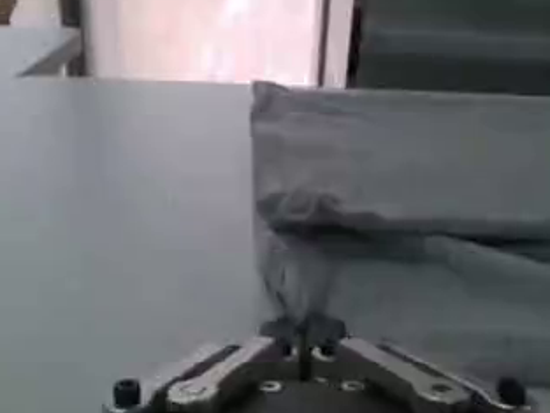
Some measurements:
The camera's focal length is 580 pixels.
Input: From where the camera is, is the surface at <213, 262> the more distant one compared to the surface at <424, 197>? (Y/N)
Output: N
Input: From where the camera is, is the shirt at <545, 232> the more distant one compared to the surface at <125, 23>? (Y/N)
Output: N
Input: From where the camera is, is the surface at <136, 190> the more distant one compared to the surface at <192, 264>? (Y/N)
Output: Y
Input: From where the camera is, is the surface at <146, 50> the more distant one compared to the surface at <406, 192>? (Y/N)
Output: Y
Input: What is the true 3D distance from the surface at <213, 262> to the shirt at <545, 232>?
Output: Approx. 0.167 metres
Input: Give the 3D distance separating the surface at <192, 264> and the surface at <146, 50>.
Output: Approx. 1.466 metres
